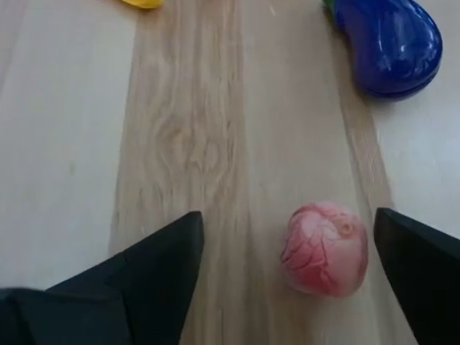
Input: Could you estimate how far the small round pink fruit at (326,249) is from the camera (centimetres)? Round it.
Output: 10
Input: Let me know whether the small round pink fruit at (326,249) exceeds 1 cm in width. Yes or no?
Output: yes
